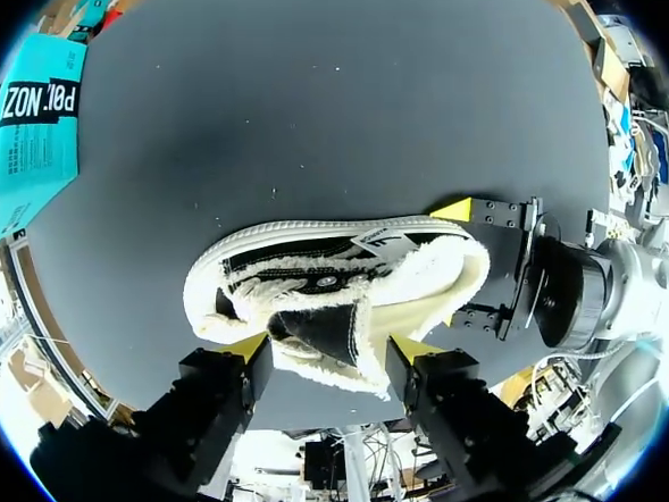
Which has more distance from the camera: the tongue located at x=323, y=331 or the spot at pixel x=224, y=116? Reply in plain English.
From the camera's viewpoint, the farther of the spot at pixel x=224, y=116 and the tongue located at x=323, y=331 is the spot at pixel x=224, y=116.
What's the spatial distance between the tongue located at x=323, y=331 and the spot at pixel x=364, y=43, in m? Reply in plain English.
distance from the tongue located at x=323, y=331 to the spot at pixel x=364, y=43 is roughly 0.224 m
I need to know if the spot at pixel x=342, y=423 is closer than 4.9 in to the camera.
No
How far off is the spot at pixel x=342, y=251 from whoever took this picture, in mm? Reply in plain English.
From the lens, the spot at pixel x=342, y=251 is about 158 mm away.
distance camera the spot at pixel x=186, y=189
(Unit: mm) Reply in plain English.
The depth of the spot at pixel x=186, y=189 is 184 mm.
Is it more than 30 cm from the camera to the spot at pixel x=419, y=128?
No
